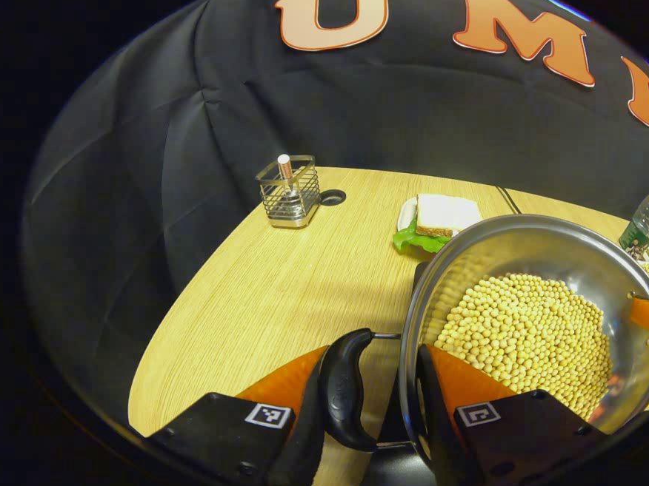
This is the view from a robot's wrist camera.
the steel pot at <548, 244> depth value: 15 cm
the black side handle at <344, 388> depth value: 9 cm
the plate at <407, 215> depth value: 30 cm
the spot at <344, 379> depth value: 10 cm
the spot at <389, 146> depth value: 44 cm
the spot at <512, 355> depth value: 12 cm
